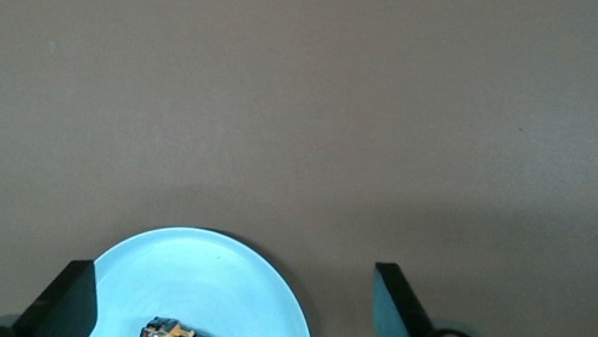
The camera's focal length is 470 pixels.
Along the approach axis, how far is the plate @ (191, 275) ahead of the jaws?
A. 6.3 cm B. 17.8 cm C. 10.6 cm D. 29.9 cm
B
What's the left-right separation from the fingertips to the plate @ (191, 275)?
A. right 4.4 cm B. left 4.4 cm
B
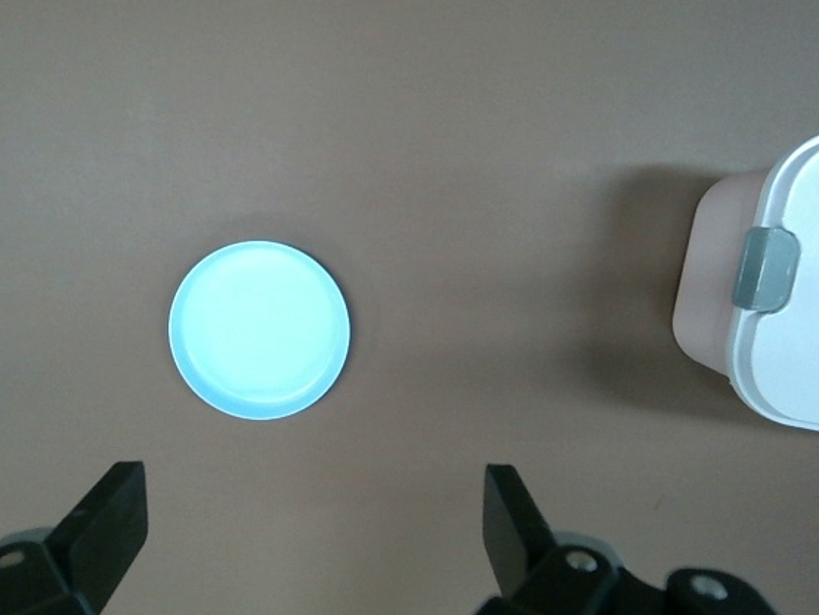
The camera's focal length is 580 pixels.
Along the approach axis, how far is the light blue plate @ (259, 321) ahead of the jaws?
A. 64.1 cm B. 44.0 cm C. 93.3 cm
B
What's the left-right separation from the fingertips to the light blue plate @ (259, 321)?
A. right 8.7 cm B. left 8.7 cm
B
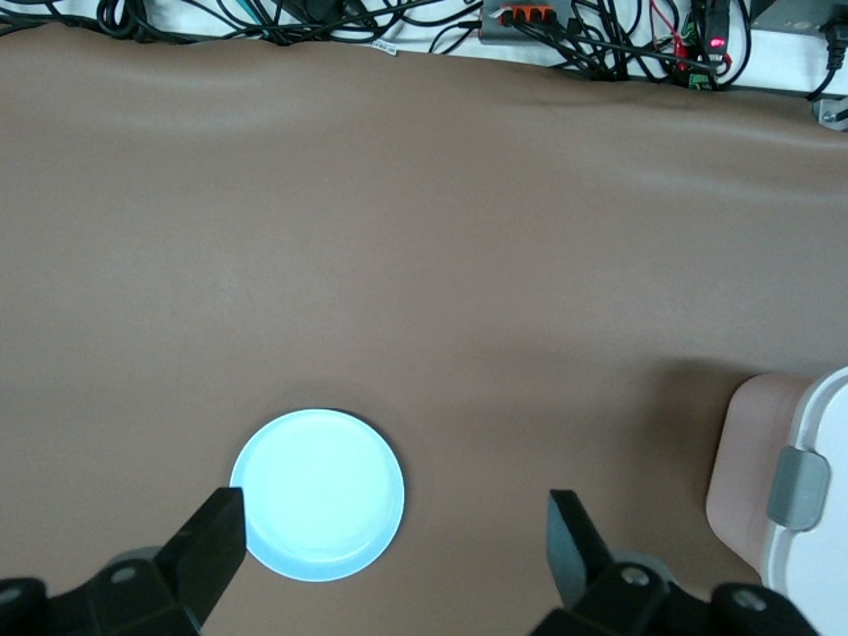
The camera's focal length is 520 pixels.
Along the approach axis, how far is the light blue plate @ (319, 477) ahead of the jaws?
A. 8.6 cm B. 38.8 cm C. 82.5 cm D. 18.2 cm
B
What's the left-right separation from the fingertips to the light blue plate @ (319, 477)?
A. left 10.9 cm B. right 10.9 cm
A
